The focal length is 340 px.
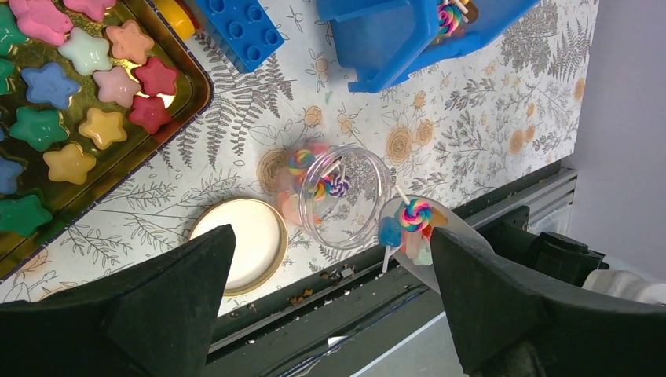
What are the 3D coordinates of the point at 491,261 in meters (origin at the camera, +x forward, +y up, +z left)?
(0.100, -0.021, -0.046)

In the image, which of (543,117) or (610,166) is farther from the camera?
(610,166)

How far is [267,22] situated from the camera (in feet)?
0.680

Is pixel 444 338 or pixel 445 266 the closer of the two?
pixel 445 266

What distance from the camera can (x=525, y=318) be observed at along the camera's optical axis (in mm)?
75

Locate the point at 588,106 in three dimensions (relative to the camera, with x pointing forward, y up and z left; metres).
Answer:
(0.647, 0.166, -0.493)

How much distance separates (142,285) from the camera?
0.082 metres

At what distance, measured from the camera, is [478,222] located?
51.1 centimetres

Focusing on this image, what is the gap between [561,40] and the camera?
527mm

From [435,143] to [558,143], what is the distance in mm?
357

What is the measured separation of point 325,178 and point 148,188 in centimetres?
13.8

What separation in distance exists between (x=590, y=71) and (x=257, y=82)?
66.6cm

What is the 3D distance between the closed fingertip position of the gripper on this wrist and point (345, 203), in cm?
19.6

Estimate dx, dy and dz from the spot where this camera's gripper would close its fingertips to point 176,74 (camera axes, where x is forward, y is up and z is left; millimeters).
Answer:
(61, 93, 97)

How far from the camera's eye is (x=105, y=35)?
19.2cm

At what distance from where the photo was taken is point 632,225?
2.128 feet

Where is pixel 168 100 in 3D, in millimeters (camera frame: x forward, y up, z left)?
(220, 60, 109)

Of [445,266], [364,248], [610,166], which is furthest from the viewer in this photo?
[610,166]

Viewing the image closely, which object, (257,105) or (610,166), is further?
(610,166)

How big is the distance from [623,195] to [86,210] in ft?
2.748

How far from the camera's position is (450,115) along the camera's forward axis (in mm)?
410

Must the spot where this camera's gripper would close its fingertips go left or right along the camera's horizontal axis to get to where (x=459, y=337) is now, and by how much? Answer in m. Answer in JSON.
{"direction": "right", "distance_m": 0.045}

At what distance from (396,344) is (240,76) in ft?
1.261

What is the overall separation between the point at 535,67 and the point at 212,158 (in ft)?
1.608

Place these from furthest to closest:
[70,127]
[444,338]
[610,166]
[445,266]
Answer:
[610,166]
[444,338]
[70,127]
[445,266]

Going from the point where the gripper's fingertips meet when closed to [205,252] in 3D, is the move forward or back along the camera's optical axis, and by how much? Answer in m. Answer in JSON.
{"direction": "back", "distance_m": 0.032}

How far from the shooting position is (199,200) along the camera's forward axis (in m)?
0.258
